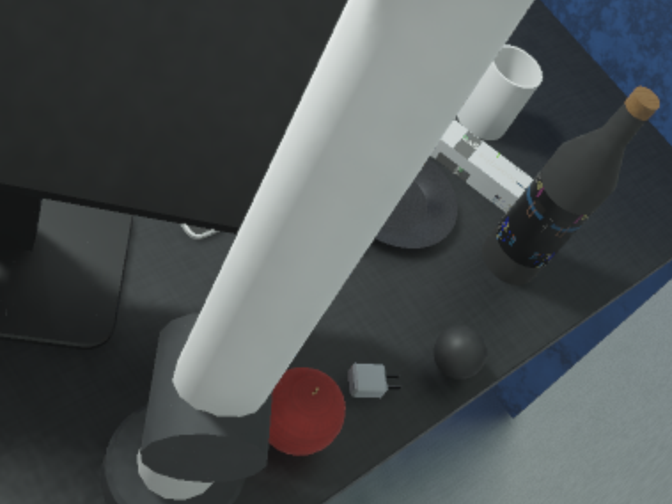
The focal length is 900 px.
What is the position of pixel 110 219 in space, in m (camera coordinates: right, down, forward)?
(-0.219, -0.033, 0.935)

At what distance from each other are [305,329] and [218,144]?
0.242 meters

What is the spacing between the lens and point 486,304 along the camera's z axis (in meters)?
1.042

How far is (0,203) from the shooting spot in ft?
2.723

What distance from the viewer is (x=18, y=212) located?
84.0cm

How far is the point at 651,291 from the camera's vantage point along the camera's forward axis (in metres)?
1.467

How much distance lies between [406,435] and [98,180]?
15.15 inches

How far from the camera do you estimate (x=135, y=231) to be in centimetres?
94.8

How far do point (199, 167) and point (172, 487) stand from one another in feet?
0.849

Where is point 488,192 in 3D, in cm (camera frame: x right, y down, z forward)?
(19.4, -7.5, 113.0)

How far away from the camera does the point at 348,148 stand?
418 mm

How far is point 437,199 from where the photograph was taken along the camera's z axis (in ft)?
3.590

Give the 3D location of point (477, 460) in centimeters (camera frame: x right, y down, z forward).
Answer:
(28.4, 41.7, 179.1)

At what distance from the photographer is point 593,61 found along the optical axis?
1.387 metres

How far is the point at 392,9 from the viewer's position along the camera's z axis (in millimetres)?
359

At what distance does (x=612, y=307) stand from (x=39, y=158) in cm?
107.9
